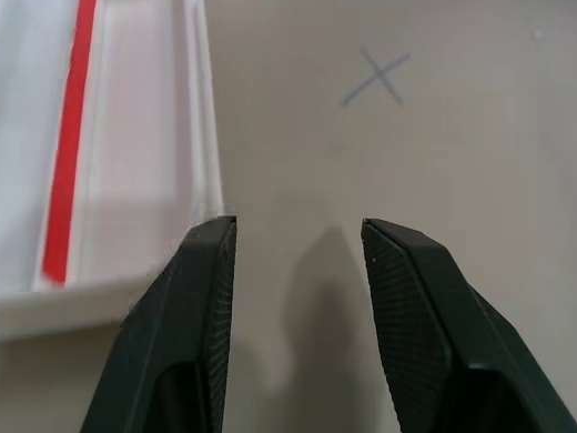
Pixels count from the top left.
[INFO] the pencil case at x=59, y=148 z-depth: 13.0 centimeters
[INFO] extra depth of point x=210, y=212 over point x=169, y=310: 6.1 centimeters
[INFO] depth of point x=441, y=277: 7.2 centimeters
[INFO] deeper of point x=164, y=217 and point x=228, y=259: point x=164, y=217
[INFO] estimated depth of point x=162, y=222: 12.6 centimeters
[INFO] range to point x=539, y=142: 14.5 centimeters
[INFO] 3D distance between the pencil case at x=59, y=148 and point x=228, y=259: 8.1 centimeters
